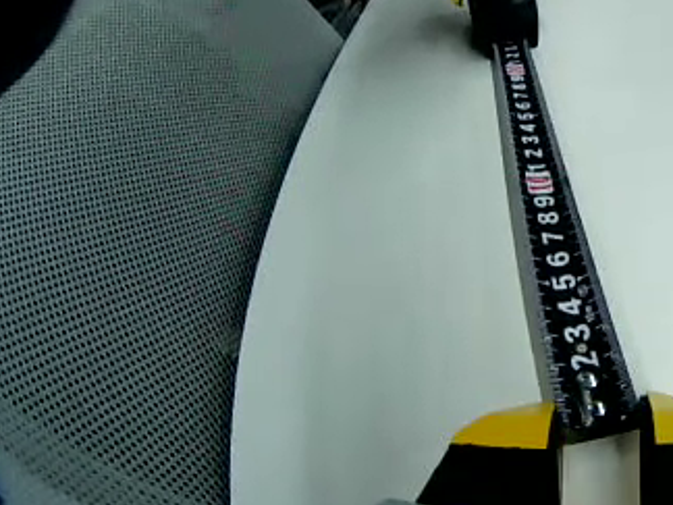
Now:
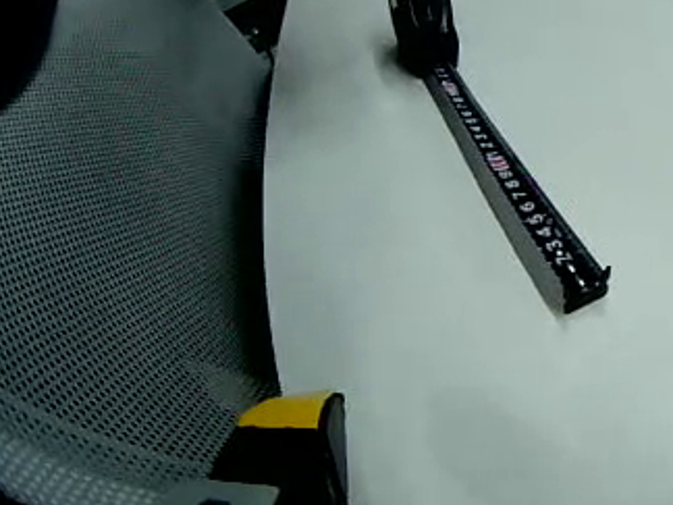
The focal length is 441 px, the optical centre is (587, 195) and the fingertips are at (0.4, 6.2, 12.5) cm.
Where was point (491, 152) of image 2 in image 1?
[535, 165]
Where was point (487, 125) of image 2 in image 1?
[543, 124]
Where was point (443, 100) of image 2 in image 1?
[500, 87]
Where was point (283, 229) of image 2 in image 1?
[291, 233]
